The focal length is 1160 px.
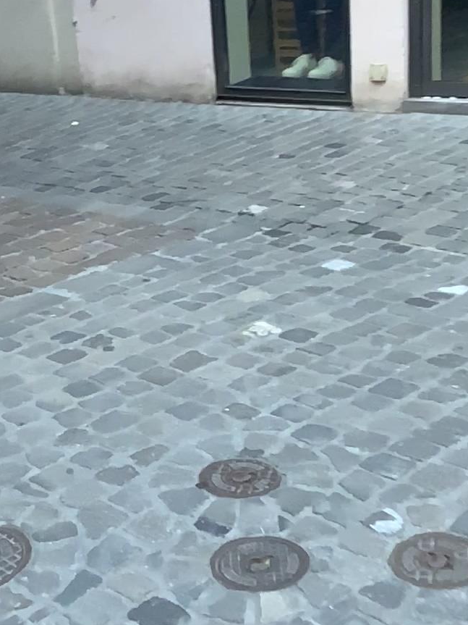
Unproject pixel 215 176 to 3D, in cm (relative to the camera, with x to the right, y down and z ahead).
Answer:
(-8, -58, 488)

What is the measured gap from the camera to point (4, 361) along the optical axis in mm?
3087

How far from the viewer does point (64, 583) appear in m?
2.11

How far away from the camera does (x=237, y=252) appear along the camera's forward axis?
152 inches

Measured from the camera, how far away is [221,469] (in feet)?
8.11

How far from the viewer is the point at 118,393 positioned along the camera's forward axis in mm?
2857

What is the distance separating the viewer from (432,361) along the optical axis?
2947 millimetres

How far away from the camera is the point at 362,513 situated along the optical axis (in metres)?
2.28

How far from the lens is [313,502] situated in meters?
2.33

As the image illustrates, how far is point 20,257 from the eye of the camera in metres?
3.92
